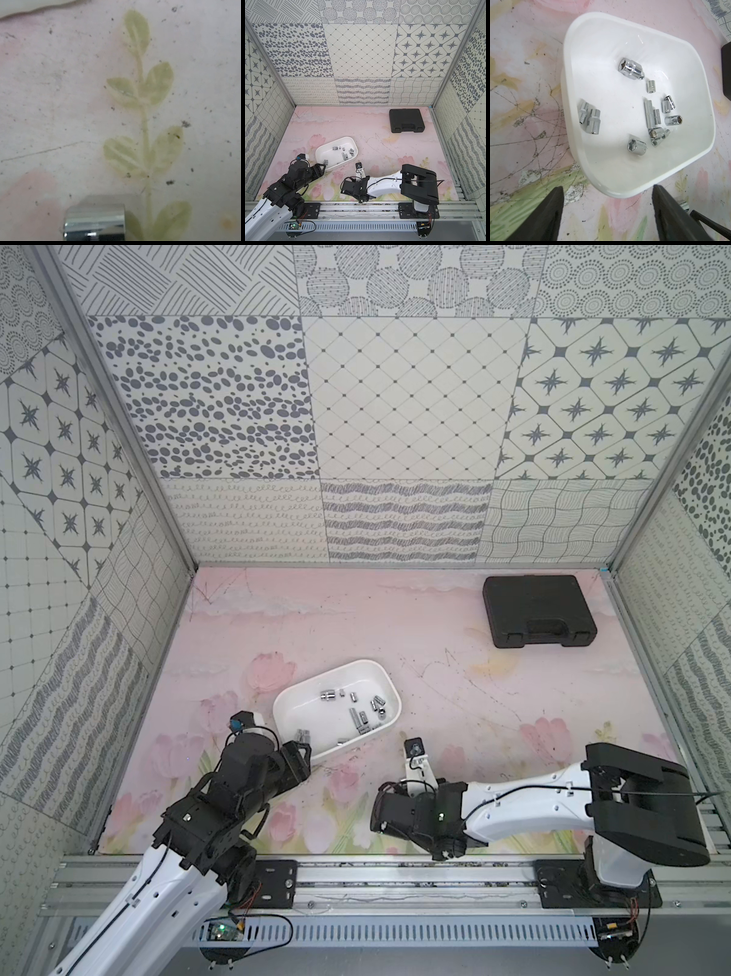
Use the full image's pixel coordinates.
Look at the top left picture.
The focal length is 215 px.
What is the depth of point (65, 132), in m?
0.11
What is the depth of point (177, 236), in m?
0.10
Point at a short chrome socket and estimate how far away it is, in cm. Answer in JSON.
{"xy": [94, 228], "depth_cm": 9.6}
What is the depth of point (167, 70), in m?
0.11
